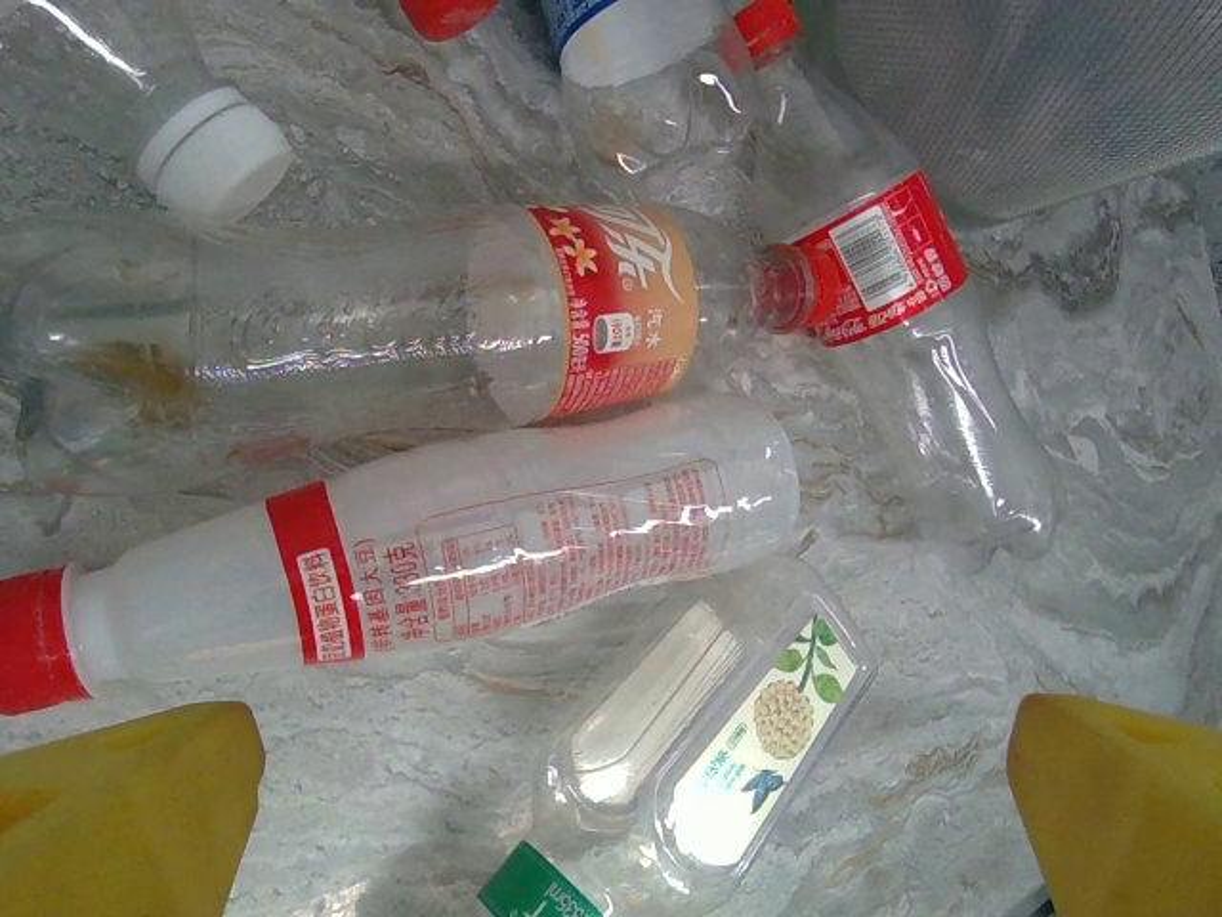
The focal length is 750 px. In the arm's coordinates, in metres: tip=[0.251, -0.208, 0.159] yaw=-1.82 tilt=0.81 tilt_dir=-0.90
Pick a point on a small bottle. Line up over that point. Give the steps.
Small bottle: pixel (690, 753)
Where the gripper would land: (395, 664)
Error right in the picture ≈ 0.077 m
Error up in the picture ≈ -0.026 m
Picture right, in the arm's axes = (cos(yaw), sin(yaw)) = (cos(-1.82), sin(-1.82)) = (-0.247, -0.969)
Picture up, in the arm's axes = (-sin(yaw), cos(yaw)) = (0.969, -0.247)
Move = error right * picture right + error up * picture up = 0.077 * (-0.247, -0.969) + (-0.026) * (0.969, -0.247) = (-0.044, -0.068) m
Target = tip + move = (0.251, -0.208) + (-0.044, -0.068) = (0.207, -0.276) m
Length of the move = sqrt((-0.044)^2 + (-0.068)^2) = 0.081 m
Lined up already (within 0.02 m)? 0.081 >= 0.02, so no
